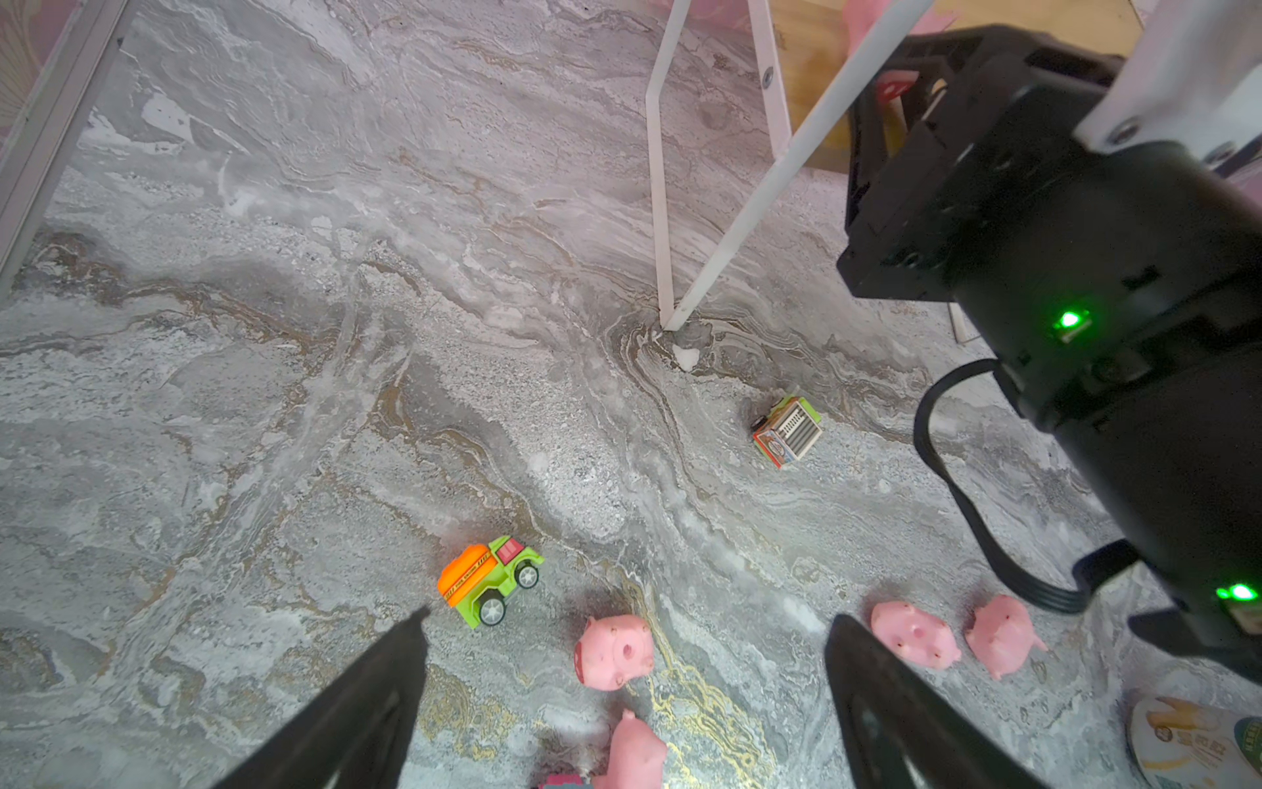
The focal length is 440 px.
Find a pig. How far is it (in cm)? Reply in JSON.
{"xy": [615, 645], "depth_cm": 23.3}
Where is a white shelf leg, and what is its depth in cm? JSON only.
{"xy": [825, 108], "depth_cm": 15.8}
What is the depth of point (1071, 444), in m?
0.11
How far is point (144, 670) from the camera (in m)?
0.20
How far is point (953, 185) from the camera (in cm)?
12.0
